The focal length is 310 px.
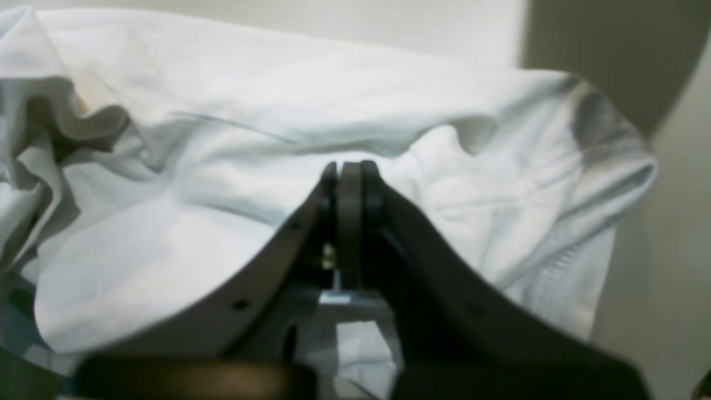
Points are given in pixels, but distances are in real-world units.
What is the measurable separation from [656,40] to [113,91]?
11.71 inches

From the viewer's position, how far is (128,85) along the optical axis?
0.153 meters

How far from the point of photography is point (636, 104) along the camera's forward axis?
0.173 m

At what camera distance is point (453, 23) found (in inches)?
7.21

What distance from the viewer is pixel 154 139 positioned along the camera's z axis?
0.145 metres

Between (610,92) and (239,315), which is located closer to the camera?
(239,315)

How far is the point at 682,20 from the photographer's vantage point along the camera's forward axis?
0.169 m

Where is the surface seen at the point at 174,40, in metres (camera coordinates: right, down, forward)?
(-0.102, -0.089, 0.169)

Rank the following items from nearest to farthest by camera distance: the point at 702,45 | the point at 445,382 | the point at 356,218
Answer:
the point at 445,382 → the point at 356,218 → the point at 702,45

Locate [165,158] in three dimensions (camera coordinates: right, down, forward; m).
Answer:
(-0.094, -0.021, 0.150)

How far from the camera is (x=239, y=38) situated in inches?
6.91

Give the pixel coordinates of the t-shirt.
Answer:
[222, 111]

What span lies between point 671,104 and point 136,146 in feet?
0.953

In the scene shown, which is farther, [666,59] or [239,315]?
[666,59]

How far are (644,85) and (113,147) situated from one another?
0.951 feet

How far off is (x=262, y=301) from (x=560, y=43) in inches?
8.37

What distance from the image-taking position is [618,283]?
177 millimetres

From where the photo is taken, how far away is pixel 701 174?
0.170m
